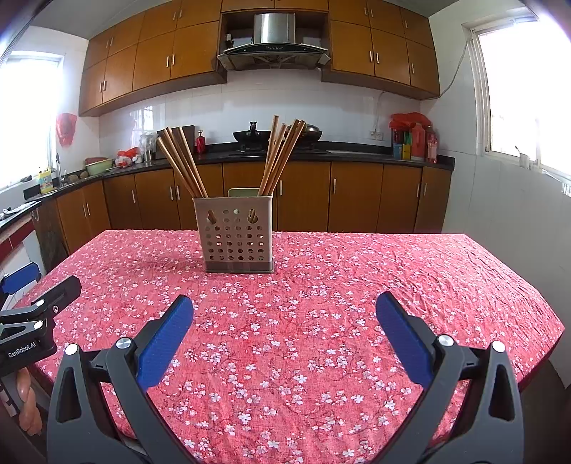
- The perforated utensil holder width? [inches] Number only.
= 5.1
